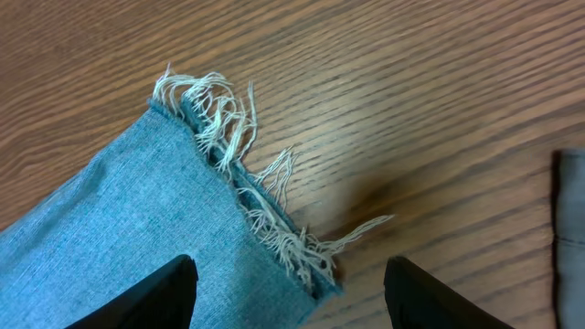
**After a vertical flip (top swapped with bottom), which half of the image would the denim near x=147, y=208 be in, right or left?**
left

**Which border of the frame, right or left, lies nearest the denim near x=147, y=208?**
left

